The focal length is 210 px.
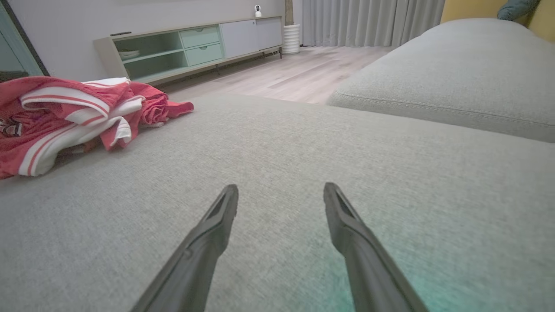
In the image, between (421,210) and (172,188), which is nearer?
(421,210)

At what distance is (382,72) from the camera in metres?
0.483

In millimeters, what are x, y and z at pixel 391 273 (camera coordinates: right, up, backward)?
(33, -29, -61)

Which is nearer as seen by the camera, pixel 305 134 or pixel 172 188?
pixel 172 188

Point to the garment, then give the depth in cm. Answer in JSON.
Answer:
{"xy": [65, 112], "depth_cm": 21.8}

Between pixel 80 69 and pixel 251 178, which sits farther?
pixel 80 69

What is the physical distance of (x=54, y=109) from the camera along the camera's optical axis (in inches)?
8.73

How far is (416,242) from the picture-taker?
0.105 metres

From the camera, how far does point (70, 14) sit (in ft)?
4.903

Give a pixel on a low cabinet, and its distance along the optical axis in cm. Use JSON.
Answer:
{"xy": [195, 43], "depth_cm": 195.6}

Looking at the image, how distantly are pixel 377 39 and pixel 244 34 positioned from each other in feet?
6.470

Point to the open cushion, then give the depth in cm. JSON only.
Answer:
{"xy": [282, 143], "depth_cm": 20.4}

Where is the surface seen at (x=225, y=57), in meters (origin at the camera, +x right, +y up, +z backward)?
(-0.556, 1.231, -2.260)

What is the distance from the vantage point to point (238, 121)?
0.271m

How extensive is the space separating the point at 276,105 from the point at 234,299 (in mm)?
279

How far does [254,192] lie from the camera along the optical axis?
14.9cm

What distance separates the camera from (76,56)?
5.274ft

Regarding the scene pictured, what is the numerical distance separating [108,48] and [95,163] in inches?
76.53

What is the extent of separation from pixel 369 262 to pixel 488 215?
0.319ft

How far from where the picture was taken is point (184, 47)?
189.1cm
